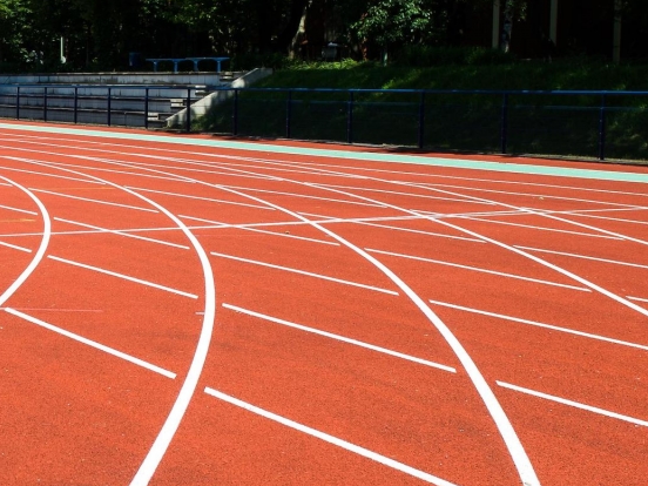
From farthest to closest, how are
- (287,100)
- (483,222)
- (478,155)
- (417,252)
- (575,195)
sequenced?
(287,100) > (478,155) > (575,195) > (483,222) > (417,252)

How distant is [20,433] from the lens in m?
5.33

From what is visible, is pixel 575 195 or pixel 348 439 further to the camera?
pixel 575 195

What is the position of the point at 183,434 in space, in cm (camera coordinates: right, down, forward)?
(-70, 95, 550)

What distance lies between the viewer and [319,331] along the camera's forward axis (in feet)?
25.5

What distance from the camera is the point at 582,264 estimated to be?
35.9 ft

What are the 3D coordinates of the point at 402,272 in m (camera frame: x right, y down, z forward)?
(0.66, 0.25, 10.14)

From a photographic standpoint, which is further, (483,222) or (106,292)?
(483,222)

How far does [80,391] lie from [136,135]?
2526 centimetres

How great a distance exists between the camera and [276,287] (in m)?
9.27

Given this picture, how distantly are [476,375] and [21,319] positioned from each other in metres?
3.12

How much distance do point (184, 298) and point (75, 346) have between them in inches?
67.9

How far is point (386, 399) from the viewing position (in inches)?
247

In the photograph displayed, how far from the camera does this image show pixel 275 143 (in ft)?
91.8

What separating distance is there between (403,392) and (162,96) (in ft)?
96.6

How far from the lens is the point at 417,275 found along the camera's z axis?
10.0 metres

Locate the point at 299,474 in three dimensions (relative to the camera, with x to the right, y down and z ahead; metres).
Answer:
(-0.12, 1.03, 5.08)

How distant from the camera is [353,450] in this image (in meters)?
5.47

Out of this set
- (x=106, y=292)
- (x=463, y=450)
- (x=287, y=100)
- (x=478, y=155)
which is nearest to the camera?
(x=463, y=450)

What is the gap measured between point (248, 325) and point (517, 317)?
2.02m

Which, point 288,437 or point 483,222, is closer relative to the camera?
point 288,437

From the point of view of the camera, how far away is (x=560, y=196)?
1670cm

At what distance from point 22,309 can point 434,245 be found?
198 inches
